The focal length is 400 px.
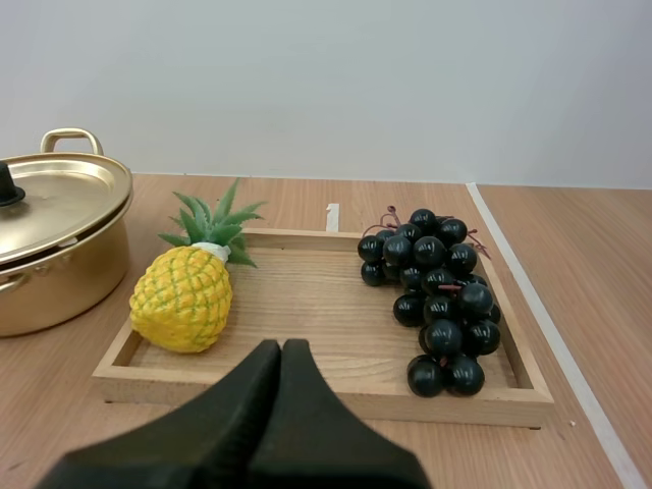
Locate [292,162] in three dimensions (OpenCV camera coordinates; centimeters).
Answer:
(-4.3, -10.3, 47.3)

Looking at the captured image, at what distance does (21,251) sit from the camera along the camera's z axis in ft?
0.770

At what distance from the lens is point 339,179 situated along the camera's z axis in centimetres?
48.3

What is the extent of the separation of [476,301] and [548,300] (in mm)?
129

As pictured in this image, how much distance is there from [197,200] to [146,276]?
8.4 cm

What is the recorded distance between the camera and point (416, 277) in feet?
0.883

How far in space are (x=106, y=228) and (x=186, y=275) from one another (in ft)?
0.266

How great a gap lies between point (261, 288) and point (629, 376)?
0.262 meters

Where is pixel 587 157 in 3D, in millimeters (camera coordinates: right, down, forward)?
(300, -106, 453)

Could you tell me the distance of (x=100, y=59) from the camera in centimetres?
41.2

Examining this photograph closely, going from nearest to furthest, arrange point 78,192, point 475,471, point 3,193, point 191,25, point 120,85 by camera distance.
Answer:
point 475,471 < point 3,193 < point 78,192 < point 191,25 < point 120,85

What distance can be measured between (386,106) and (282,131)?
0.120 m

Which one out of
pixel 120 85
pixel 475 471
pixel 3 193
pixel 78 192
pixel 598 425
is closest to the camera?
pixel 475 471

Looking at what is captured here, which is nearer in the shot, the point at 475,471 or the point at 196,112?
the point at 475,471

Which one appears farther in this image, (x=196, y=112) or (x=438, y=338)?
(x=196, y=112)

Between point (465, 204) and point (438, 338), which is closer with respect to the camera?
point (438, 338)

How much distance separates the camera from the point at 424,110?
1.410 feet

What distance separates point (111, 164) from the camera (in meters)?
0.333

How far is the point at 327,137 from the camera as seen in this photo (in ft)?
1.484

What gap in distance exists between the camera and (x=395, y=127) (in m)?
0.443

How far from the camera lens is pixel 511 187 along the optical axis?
0.471 metres

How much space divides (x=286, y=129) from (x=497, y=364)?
32.7 cm

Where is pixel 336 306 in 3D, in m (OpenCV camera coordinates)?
(0.006, 0.043, 0.295)
